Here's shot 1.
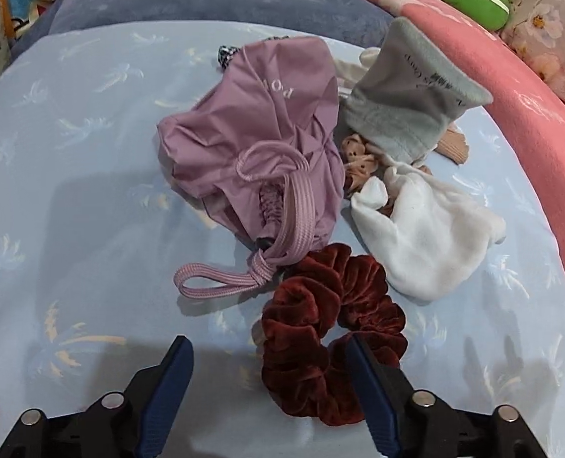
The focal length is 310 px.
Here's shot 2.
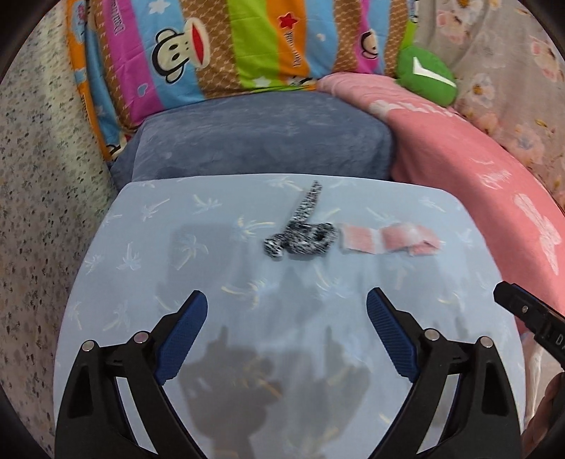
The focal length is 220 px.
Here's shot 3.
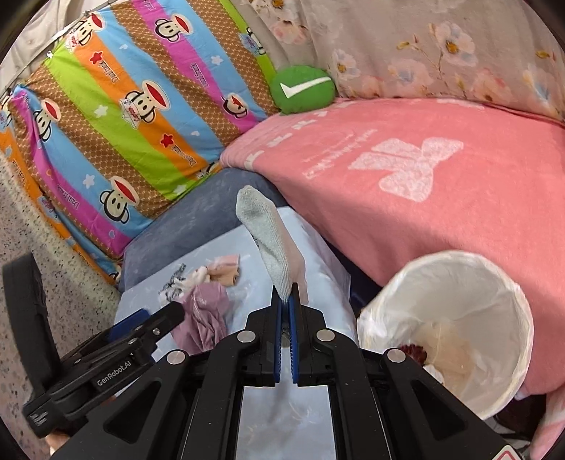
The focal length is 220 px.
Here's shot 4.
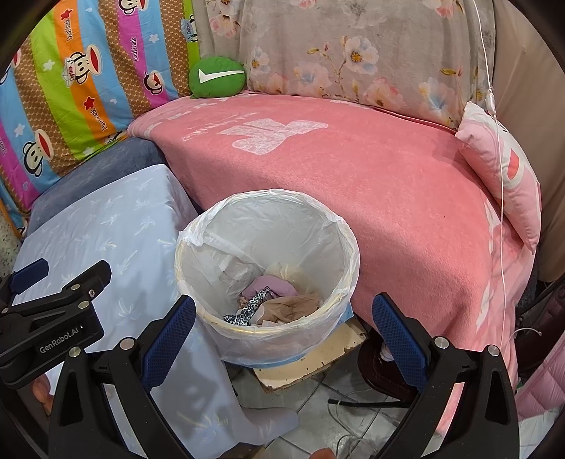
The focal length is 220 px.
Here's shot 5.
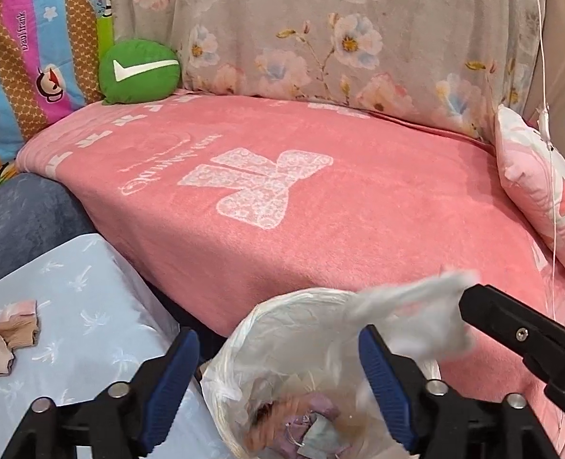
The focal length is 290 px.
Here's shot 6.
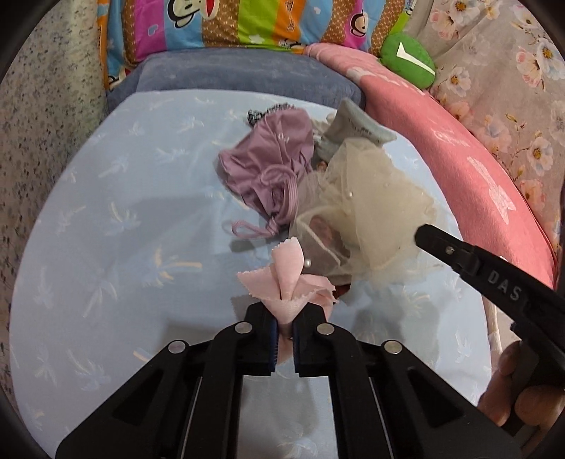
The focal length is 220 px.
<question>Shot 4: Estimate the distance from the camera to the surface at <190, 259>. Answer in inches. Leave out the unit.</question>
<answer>11.5</answer>
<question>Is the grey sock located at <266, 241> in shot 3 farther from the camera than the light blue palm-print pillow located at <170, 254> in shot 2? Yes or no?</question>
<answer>no</answer>
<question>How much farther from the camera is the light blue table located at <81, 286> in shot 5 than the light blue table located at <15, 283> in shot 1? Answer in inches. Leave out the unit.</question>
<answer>9.7</answer>
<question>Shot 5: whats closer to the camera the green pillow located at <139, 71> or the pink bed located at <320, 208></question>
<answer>pink bed</answer>
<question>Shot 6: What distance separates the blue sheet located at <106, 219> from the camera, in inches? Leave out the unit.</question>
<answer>6.8</answer>
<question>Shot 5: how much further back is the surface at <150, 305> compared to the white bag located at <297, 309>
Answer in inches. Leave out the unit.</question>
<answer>3.8</answer>
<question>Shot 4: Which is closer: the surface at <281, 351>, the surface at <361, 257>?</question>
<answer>surface at <281, 351></answer>
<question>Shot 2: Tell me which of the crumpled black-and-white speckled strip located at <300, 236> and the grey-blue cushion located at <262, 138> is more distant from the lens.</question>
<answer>grey-blue cushion</answer>
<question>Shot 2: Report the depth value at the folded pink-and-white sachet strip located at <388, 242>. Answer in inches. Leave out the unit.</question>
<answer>10.1</answer>
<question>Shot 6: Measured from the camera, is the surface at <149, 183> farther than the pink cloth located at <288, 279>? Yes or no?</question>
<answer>yes</answer>
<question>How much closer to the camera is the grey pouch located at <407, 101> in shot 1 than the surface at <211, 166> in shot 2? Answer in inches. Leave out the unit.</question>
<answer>8.7</answer>
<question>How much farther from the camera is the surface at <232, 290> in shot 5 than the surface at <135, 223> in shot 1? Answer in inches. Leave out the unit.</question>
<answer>11.5</answer>
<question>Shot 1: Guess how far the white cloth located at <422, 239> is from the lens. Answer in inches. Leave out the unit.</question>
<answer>6.4</answer>
